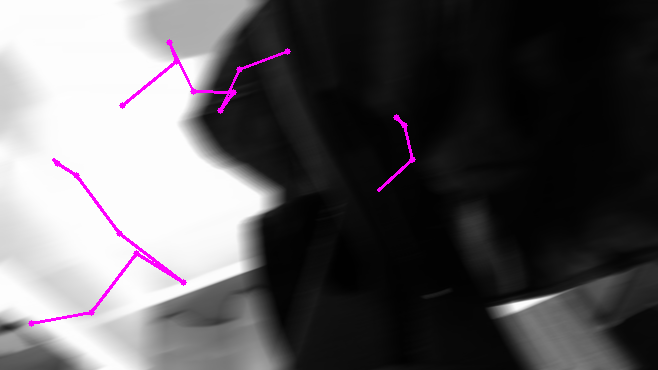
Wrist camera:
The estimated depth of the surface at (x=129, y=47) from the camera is 11.4 inches.
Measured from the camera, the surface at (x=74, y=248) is 11.2 inches away.
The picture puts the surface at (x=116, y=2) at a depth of 10.6 inches.
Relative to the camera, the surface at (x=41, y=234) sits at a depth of 10.1 inches.
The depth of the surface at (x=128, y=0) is 10.7 inches.
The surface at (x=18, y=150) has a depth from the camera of 9.7 inches.
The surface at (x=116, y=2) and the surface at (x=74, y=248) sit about 6.4 inches from each other.
